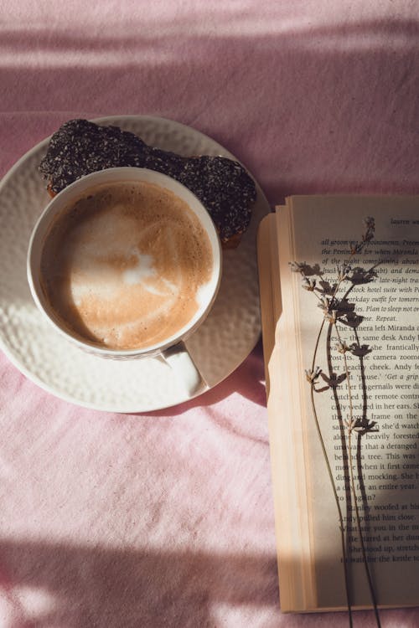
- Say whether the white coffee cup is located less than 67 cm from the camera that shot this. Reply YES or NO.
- YES
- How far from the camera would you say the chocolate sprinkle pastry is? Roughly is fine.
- approximately 46 cm
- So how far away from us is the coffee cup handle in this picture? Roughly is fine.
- approximately 43 cm
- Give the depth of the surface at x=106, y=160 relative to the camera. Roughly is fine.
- approximately 45 cm
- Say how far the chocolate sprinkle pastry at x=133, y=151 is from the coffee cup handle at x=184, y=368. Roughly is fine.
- approximately 11 cm
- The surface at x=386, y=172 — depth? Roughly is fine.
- approximately 52 cm
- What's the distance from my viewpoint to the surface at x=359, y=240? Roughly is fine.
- approximately 47 cm
